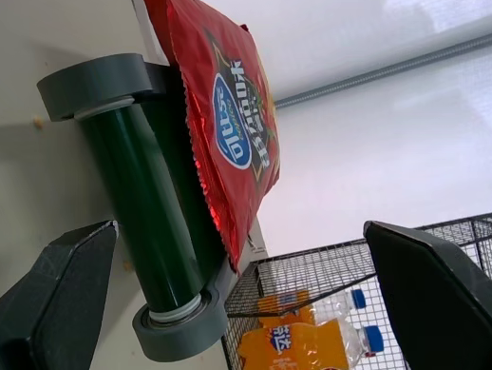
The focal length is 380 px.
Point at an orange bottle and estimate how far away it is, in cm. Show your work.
Position in the image: (294, 351)
Edge pixels: (244, 358), (382, 338)
Span in pixels = sqrt((382 - 244)**2 + (358 - 338)**2) = 139 px
Actual span ~ 15.8 cm
Distance = focal length * actual span / span in pixels = 380 * 15.8 / 139 = 43.2 cm
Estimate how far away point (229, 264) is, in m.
0.193
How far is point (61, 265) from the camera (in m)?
0.073
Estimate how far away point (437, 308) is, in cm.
7.4
